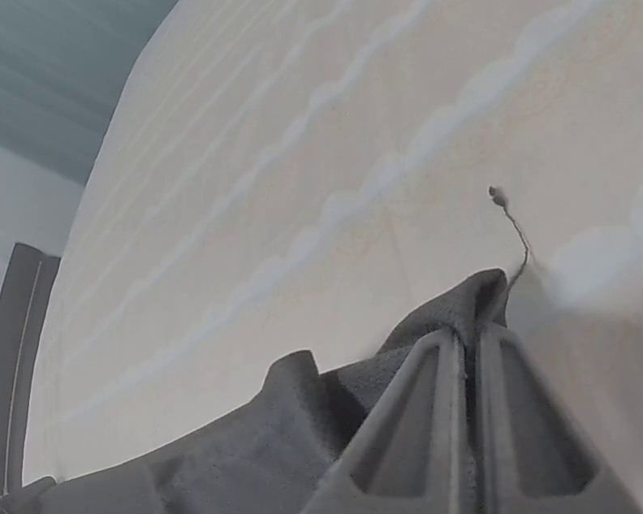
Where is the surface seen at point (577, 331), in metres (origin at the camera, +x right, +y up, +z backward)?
(0.062, -0.023, -0.097)

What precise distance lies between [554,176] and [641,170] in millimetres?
26

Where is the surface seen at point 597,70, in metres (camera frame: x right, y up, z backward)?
(0.082, 0.053, -0.100)

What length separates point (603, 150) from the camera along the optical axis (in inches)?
3.79

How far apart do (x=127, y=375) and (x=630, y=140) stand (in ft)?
1.250

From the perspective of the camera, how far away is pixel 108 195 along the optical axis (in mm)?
676

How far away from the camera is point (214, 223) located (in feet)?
0.952

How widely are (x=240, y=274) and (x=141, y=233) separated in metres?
0.239

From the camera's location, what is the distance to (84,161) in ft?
7.569

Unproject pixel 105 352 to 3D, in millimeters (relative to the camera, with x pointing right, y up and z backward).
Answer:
(-213, -101, -432)

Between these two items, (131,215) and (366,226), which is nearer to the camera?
(366,226)

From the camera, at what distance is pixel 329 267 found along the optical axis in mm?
182

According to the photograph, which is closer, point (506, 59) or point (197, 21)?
point (506, 59)

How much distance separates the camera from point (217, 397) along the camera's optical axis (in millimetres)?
230

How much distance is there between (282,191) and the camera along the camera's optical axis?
0.755ft

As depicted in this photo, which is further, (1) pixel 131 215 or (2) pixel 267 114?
(1) pixel 131 215

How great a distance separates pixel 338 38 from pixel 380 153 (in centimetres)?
10.7

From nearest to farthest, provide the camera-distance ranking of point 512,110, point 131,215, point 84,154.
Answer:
point 512,110 → point 131,215 → point 84,154

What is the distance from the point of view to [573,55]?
107mm

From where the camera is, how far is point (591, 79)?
10.1 centimetres

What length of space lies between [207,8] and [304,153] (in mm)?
581

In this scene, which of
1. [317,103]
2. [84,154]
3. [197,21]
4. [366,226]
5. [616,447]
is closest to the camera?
[616,447]

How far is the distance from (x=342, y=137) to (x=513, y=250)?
4.34 inches
